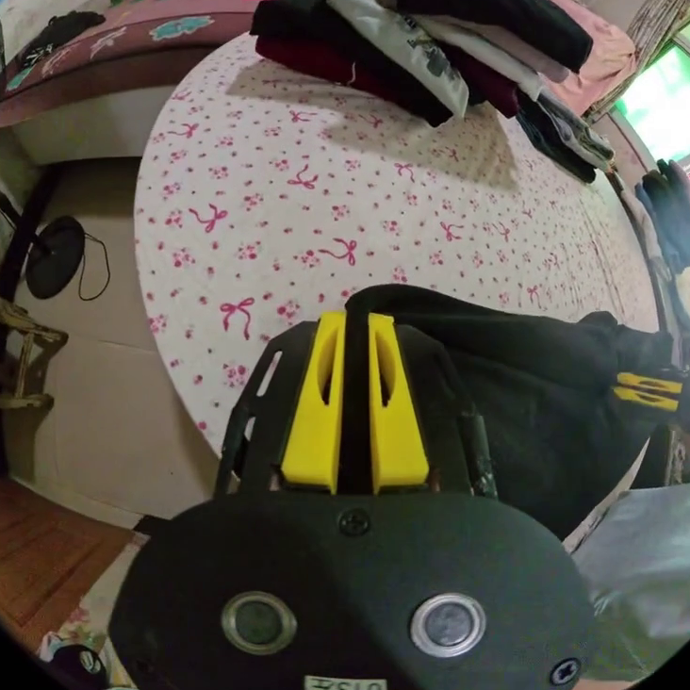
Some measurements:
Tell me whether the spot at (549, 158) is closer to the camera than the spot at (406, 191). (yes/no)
No
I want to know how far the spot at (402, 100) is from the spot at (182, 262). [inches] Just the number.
14.8
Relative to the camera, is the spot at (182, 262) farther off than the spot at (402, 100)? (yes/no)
No
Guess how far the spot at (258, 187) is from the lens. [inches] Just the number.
9.0
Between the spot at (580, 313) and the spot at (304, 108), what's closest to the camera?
spot at (304, 108)
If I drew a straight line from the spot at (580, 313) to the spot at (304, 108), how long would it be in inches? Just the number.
21.1
